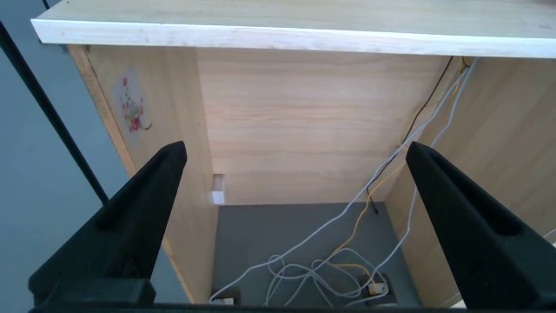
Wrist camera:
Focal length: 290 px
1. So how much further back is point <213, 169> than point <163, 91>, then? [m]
0.567 metres
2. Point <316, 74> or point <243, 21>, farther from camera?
point <316, 74>
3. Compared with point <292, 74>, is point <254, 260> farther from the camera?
yep
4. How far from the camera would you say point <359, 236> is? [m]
1.140 metres
